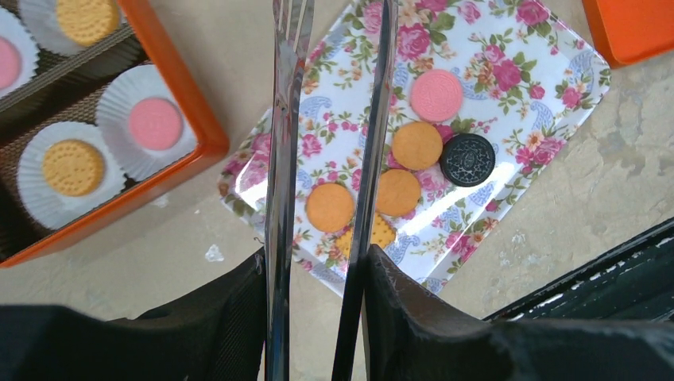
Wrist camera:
Prompt: Could you tell me the width of the pink cookie @ column 436, row 95?
[a] 44 mm [b] 68 mm
Response: a

Prompt: Jaw opening for the round tan cookie @ column 73, row 164?
[a] 34 mm [b] 50 mm [c] 75 mm [d] 23 mm
Response: b

Prompt: Looking at this photo, what's the depth of the floral rectangular tray?
[a] 97 mm [b] 169 mm [c] 294 mm [d] 511 mm
Response: c

Prompt: The orange divided box @ column 630, row 23 is how far from the camera?
[a] 460 mm [b] 725 mm [c] 1141 mm [d] 292 mm
Response: d

Prompt: What's the as-the-crow-flies distance from the orange divided box @ column 630, row 23 to the round tan cookie @ column 73, row 164?
[a] 148 mm [b] 270 mm [c] 493 mm
Response: c

